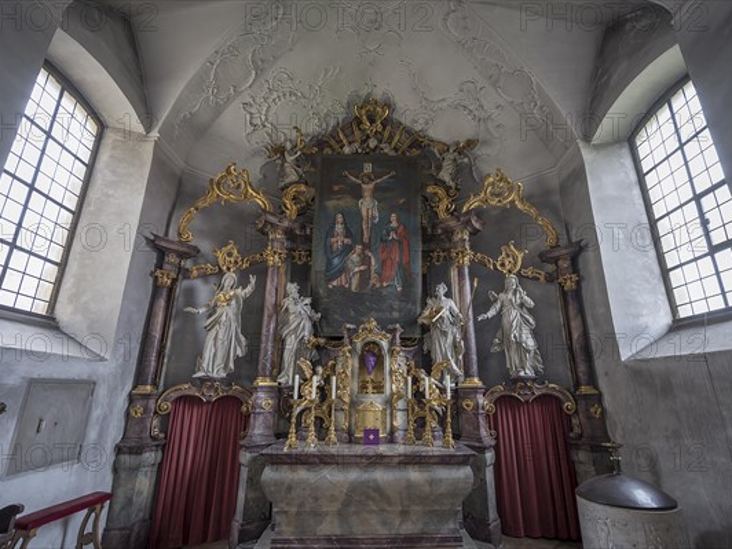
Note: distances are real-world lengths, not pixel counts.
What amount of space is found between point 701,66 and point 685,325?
3516mm

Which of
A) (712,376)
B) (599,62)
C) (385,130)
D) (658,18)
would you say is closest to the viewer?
(712,376)

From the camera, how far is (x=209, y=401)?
6.58 metres

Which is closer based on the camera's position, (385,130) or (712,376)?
(712,376)

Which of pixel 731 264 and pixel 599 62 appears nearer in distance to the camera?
pixel 731 264

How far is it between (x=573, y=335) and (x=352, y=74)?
7293 millimetres

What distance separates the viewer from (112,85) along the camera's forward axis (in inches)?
261

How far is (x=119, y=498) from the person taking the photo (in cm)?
582

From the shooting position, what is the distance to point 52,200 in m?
6.11

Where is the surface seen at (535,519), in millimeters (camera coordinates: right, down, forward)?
(2792, 4014, 6014)

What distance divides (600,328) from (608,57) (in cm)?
500

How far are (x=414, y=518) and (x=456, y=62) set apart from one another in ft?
28.1

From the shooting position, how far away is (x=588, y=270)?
6.63 metres

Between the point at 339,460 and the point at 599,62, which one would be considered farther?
the point at 599,62

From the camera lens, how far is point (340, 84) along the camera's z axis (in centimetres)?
876

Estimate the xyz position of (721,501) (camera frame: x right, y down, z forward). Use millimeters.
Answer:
(4169, 2659, 4214)

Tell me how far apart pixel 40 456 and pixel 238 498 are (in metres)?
2.62

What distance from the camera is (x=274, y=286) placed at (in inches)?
287

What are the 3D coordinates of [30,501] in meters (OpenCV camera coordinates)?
(-4.16, 2.83, 4.81)

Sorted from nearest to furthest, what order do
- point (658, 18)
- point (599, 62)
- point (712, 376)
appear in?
point (712, 376)
point (658, 18)
point (599, 62)

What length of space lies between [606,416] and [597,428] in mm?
248

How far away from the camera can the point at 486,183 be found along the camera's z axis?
754 centimetres

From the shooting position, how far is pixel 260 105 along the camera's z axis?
862 cm
